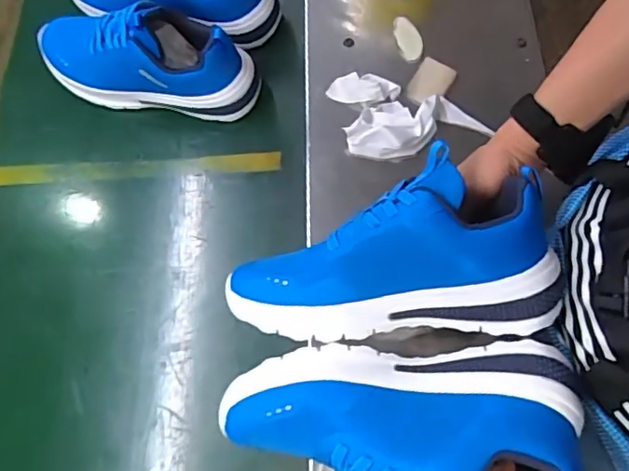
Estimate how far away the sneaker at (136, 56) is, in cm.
60.6
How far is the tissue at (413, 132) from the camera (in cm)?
60.0
